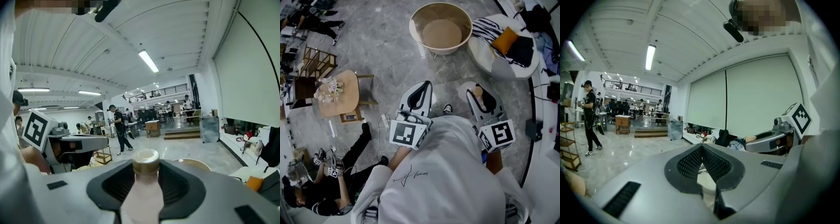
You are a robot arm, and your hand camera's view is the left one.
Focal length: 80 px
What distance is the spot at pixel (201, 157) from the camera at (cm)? Roughly 129.0 cm.
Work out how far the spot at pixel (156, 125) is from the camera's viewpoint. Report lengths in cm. Roughly 338.5 cm.
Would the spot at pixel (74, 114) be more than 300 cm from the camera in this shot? Yep.
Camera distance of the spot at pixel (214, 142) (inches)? Roughly 66.7 in.
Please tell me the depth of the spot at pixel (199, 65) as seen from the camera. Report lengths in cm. Roughly 248.7 cm.
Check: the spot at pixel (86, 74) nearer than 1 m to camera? Nope.
